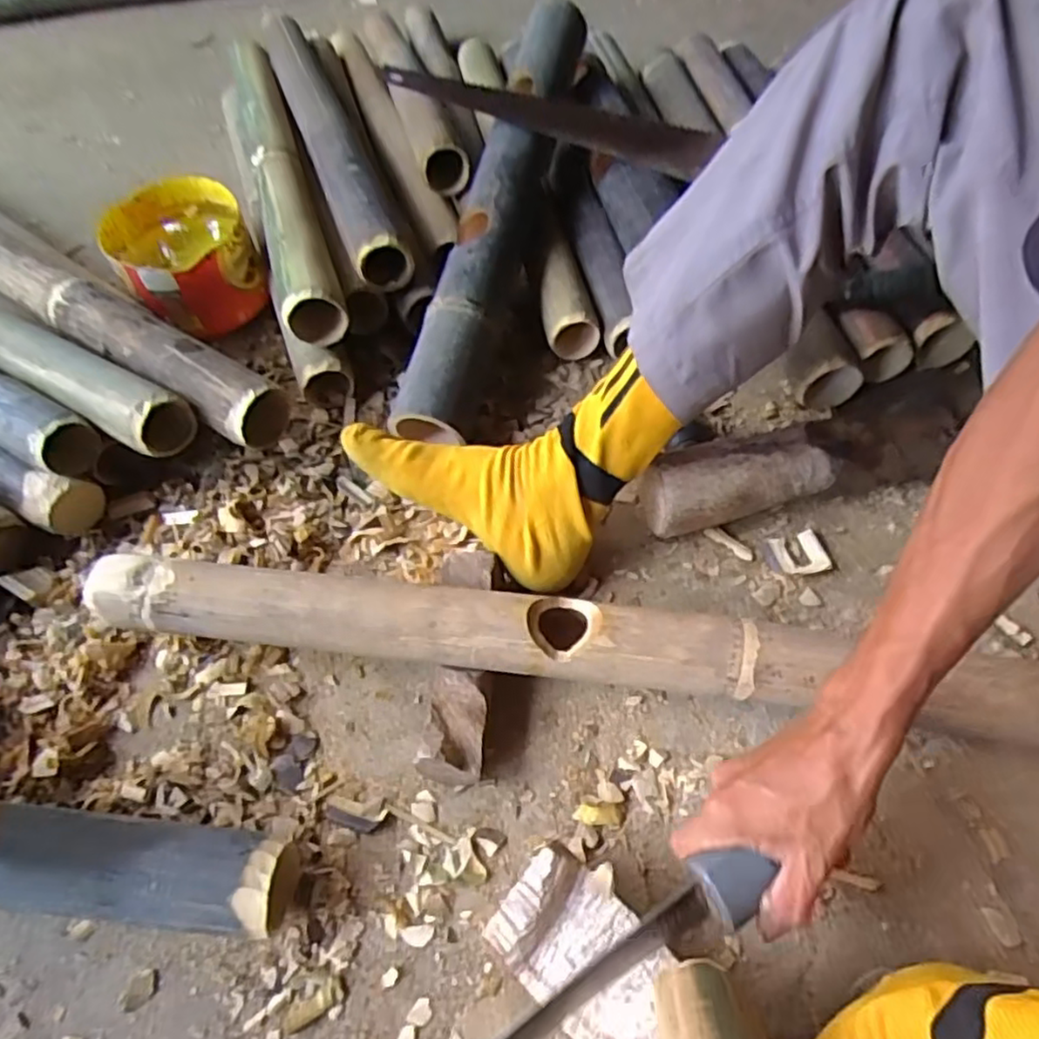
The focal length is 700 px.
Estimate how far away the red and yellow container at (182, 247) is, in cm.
77.2
